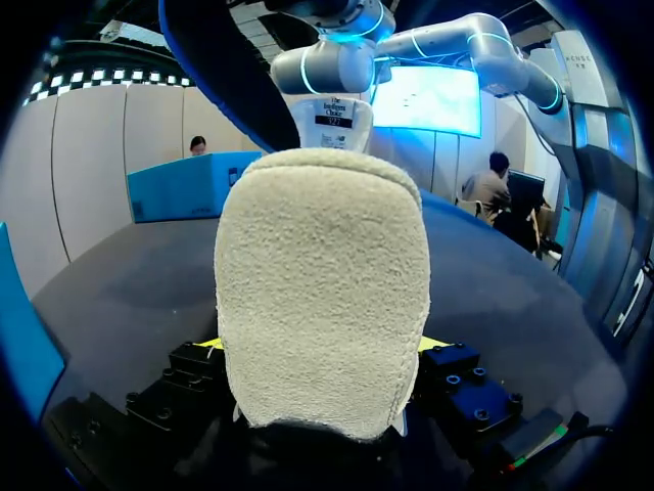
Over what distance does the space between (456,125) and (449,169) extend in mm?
523

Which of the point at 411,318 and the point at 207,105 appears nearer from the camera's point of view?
the point at 411,318

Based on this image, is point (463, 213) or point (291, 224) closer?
point (291, 224)

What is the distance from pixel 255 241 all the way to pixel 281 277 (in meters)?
0.010

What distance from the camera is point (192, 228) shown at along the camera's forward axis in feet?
1.211

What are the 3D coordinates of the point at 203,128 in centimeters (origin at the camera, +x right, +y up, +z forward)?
(-143.6, 144.9, 197.1)

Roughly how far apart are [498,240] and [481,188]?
5.336 ft

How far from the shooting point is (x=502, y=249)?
11.84 inches

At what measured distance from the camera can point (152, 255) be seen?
0.863ft

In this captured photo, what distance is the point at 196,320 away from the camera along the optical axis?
0.157 metres

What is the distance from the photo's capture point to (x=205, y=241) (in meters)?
0.310

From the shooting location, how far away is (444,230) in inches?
14.67

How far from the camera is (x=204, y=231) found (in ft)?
1.162

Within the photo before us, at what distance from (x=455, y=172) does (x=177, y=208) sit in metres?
2.194

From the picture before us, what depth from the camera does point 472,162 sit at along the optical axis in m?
1.631

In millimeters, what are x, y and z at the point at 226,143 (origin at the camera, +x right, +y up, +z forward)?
(-1230, 1333, 2264)

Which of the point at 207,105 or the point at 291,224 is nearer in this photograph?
the point at 291,224
